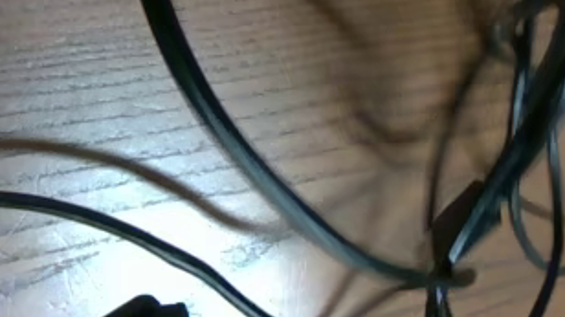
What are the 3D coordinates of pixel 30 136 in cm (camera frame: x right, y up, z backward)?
(-7.3, 0.7, -19.4)

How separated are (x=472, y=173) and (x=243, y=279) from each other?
0.345ft

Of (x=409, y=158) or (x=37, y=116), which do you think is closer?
(x=37, y=116)

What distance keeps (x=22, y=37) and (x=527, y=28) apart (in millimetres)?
181

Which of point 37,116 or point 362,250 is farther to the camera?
point 362,250

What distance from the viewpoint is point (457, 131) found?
24.1cm

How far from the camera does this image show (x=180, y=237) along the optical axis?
0.728ft

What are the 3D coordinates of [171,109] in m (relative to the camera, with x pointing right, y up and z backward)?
(-0.035, 0.016, -0.203)

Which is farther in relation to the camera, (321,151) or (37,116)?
(321,151)

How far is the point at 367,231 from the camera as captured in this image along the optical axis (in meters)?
0.246

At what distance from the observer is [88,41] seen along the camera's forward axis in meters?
0.187

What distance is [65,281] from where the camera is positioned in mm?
216

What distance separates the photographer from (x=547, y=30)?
235 mm

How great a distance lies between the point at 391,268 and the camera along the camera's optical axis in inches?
10.16

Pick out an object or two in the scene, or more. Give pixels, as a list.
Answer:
- knot (450,272)

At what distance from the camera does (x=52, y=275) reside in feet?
0.701

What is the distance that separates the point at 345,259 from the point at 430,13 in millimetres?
105

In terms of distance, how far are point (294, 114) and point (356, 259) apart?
0.072 meters
